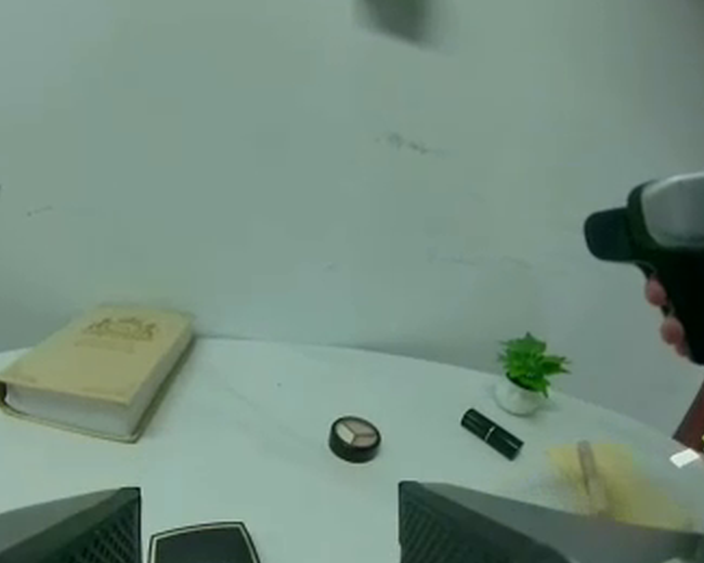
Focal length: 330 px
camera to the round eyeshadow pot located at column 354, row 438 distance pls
286 millimetres.
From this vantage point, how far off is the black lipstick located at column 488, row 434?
344 millimetres.
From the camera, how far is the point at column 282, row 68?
395 millimetres.
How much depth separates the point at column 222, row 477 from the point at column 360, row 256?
271 millimetres.
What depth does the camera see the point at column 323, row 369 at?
439 millimetres.
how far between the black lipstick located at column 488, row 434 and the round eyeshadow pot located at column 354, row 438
167 millimetres.
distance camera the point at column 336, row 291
496 millimetres.
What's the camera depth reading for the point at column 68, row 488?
157 millimetres.
